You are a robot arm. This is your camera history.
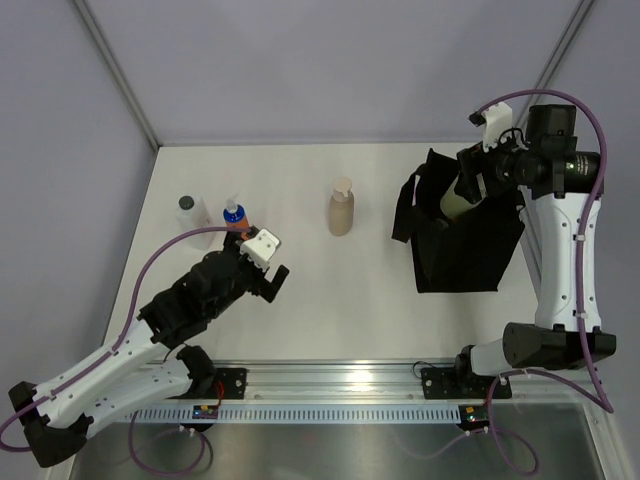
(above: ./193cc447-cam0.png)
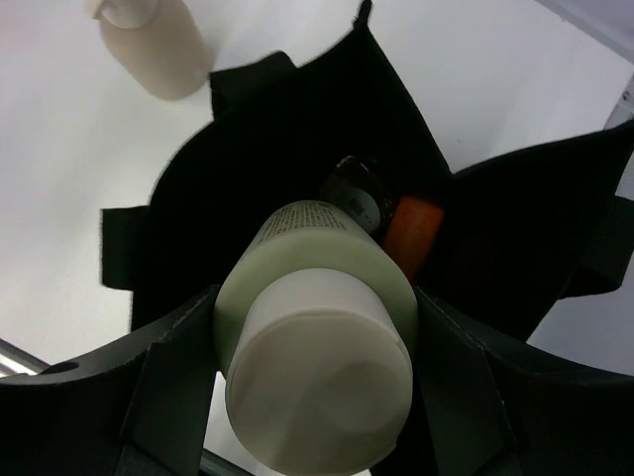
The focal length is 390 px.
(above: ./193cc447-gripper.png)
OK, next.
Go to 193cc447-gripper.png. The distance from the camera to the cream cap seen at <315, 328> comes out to 9 cm.
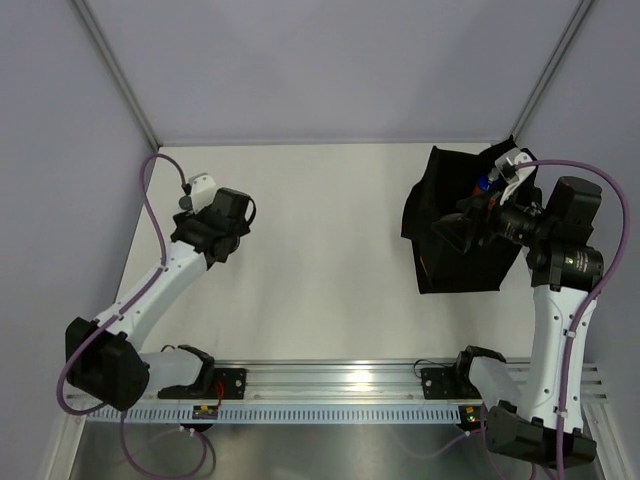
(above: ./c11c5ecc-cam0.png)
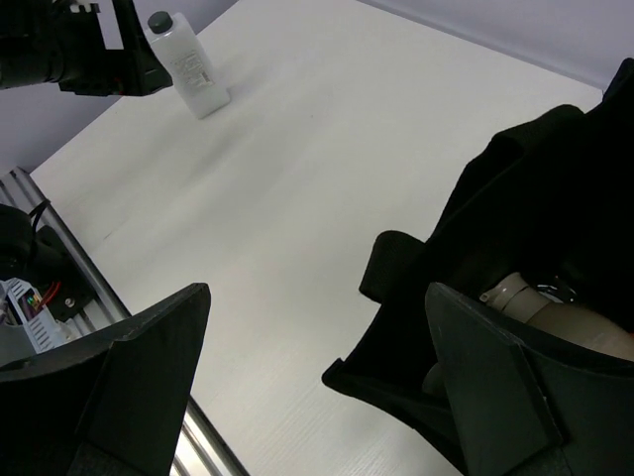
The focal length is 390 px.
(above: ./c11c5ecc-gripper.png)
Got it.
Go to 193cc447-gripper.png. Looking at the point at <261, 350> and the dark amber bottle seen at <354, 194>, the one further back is the dark amber bottle seen at <354, 194>.
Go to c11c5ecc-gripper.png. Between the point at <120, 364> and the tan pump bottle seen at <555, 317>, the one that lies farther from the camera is the tan pump bottle seen at <555, 317>.
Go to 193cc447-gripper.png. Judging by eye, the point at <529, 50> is 50 cm from the camera.
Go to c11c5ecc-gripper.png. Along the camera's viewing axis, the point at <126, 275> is 60 cm out.
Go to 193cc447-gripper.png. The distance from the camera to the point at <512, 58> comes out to 49 cm.
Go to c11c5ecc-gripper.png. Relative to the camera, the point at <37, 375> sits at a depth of 7 cm.
